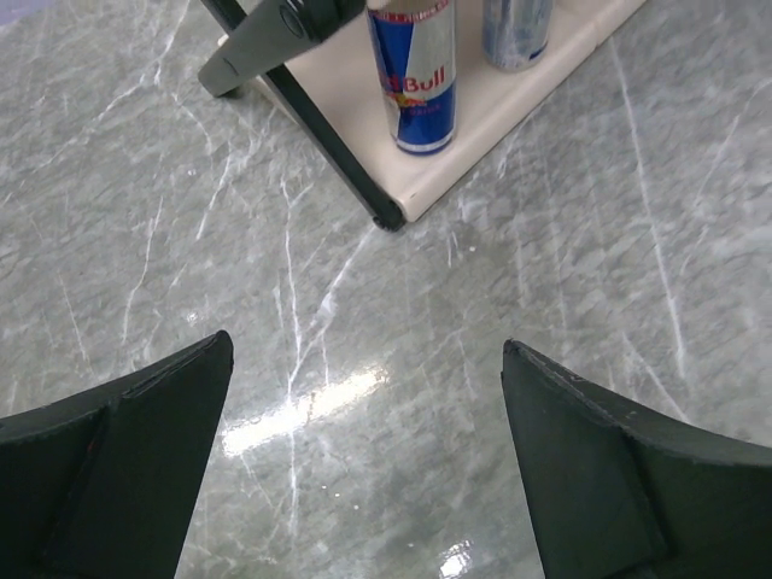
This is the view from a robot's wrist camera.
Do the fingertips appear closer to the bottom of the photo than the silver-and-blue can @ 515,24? Yes.
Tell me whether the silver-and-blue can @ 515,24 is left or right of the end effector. Right.
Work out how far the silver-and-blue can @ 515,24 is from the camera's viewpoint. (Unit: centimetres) Approx. 34.4 cm.
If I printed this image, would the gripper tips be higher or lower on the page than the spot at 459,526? Higher.
